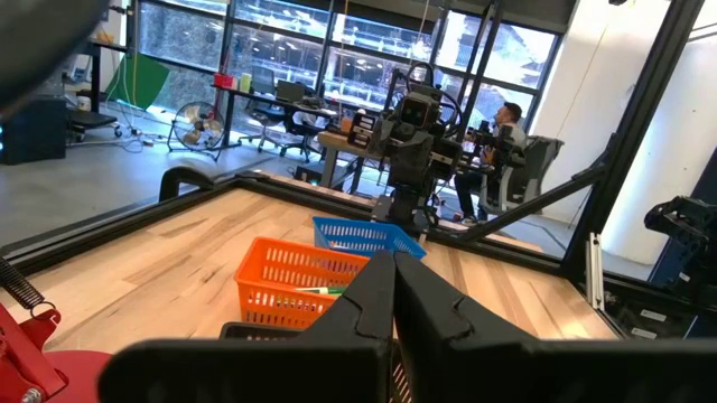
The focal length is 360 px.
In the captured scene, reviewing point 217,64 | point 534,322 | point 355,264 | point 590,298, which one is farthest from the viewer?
point 217,64

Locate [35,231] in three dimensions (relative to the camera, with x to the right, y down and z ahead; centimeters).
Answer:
(-177.2, 14.2, 195.6)

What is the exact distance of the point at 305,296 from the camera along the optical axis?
360 millimetres

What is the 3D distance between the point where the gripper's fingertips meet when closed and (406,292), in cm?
2.5

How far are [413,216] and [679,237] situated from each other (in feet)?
1.725

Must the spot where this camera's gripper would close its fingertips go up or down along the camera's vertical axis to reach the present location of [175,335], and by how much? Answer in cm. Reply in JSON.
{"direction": "down", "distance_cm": 10.4}

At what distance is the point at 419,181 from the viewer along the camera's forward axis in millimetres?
715

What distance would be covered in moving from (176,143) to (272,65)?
4.720ft

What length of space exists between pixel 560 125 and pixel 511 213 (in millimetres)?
3399

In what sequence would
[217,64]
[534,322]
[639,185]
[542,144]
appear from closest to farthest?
[534,322]
[542,144]
[639,185]
[217,64]

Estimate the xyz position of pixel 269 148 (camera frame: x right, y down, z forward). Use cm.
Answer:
(-110.5, -68.9, 439.6)

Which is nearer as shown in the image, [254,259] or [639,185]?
[254,259]

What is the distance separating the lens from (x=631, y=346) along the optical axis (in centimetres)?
3.6

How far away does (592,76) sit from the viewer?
11.398ft

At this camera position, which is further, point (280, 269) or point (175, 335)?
point (280, 269)

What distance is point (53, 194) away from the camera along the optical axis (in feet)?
7.940

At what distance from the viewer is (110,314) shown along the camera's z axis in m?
0.345

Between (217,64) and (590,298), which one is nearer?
(590,298)

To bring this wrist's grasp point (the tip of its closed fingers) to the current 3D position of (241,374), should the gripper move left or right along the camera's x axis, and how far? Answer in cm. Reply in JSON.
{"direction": "left", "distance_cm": 2.2}

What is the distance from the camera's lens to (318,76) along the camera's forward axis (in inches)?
155.86

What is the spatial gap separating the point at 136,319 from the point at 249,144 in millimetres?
4383

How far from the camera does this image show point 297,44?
3922 millimetres

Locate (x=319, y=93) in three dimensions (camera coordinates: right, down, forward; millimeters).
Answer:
(-451, -1233, 4004)

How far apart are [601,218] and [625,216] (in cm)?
358.6

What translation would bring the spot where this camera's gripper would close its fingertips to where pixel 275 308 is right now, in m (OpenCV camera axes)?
(-0.096, 0.085, 0.255)

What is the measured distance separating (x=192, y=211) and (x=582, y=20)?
4.086 metres

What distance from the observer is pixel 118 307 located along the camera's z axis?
1.169ft
